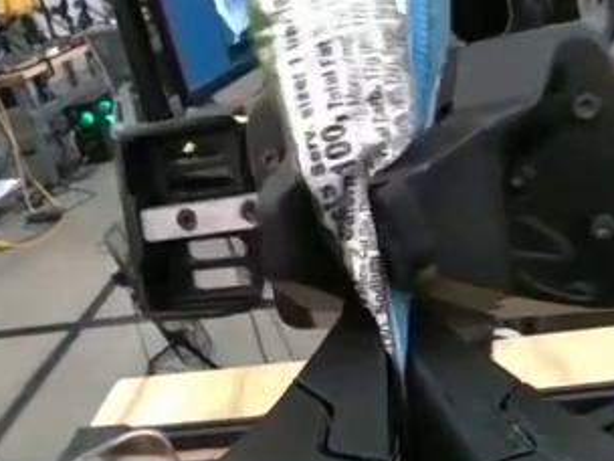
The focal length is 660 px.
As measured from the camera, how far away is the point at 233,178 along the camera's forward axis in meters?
0.19

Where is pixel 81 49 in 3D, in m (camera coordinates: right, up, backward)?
(-1.770, 1.425, -5.105)

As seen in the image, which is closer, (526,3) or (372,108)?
(372,108)

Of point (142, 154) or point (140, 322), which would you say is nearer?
point (142, 154)

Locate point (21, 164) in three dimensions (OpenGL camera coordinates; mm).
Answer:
(-1979, 458, -4530)

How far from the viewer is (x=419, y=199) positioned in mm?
89

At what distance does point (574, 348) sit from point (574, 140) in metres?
0.58

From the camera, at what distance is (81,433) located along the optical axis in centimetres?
70.3

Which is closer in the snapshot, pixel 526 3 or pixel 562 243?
pixel 562 243

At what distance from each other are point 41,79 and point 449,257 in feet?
17.59

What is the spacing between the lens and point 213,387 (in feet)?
2.42

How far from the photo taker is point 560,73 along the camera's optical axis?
132 millimetres

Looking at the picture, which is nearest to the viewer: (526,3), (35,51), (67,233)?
(526,3)

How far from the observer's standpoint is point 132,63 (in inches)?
42.68

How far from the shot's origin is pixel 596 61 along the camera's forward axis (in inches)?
5.15

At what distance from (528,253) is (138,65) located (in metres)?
1.04

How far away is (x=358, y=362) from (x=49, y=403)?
100.56 inches

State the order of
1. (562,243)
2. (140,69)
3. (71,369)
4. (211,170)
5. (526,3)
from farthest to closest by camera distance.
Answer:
(71,369), (140,69), (211,170), (526,3), (562,243)

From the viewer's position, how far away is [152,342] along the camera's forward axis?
259.7cm

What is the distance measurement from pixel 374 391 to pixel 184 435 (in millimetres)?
628

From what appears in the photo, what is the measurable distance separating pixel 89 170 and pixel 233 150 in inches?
198.56

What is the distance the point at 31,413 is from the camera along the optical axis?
2341 millimetres

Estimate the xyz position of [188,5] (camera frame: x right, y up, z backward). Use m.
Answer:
(-0.174, 0.332, -0.952)
